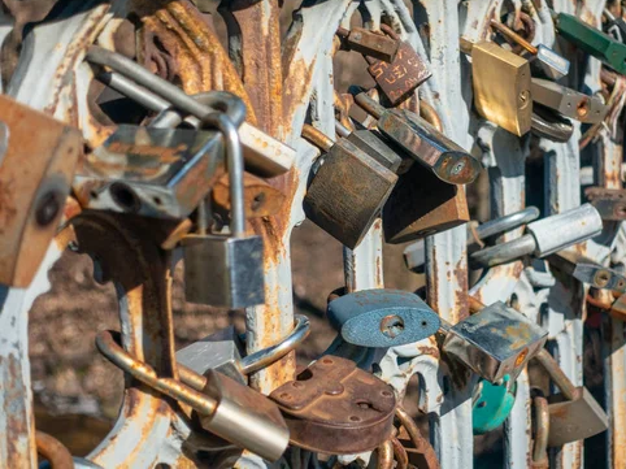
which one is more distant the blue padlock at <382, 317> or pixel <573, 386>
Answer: pixel <573, 386>
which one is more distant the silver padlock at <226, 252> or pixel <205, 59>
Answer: pixel <205, 59>
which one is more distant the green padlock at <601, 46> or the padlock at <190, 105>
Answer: green padlock
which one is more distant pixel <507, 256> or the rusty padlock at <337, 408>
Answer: pixel <507, 256>
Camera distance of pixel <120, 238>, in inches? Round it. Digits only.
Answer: 29
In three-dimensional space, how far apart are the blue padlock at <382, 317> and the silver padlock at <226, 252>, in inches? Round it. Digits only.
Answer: 8
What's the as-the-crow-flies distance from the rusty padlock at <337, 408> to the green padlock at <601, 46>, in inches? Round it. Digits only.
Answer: 13
